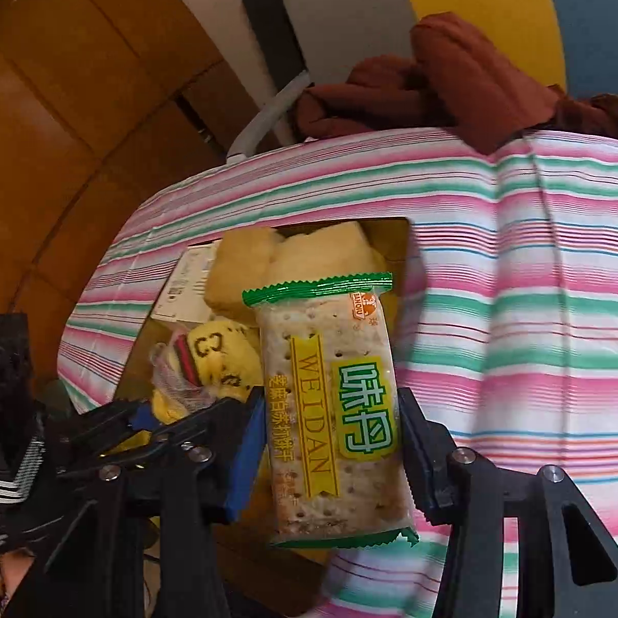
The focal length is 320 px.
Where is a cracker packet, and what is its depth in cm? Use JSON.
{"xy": [335, 453], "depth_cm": 10.0}
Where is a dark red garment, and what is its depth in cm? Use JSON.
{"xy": [458, 83], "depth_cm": 27.4}
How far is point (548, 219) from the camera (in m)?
0.220
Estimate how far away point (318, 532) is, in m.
0.091
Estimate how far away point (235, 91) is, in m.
1.091
